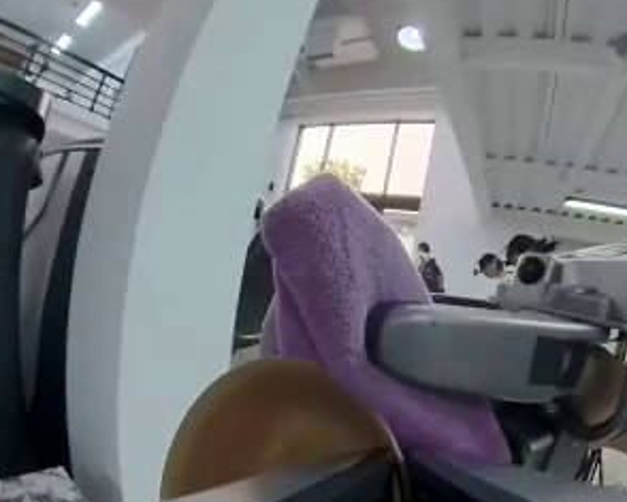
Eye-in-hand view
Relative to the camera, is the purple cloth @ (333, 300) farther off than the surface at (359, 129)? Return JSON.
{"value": false}
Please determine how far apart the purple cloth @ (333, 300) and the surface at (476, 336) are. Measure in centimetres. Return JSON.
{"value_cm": 4.8}
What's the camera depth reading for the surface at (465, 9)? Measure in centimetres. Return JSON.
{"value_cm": 160.1}
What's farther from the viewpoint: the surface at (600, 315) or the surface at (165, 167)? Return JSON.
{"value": "surface at (165, 167)"}
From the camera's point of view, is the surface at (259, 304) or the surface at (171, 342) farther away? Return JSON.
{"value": "surface at (259, 304)"}
